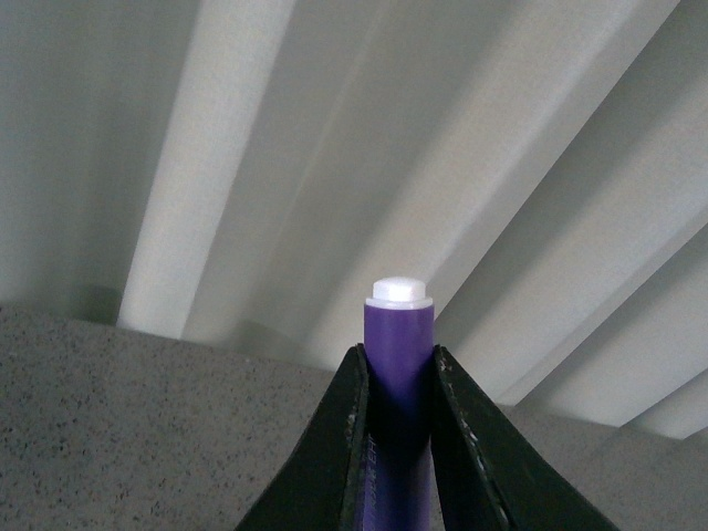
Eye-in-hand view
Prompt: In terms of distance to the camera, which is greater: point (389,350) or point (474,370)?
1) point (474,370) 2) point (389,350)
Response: 1

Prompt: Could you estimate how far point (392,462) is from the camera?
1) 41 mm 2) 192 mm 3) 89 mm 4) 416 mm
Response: 3

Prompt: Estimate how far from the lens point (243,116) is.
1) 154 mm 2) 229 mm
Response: 2

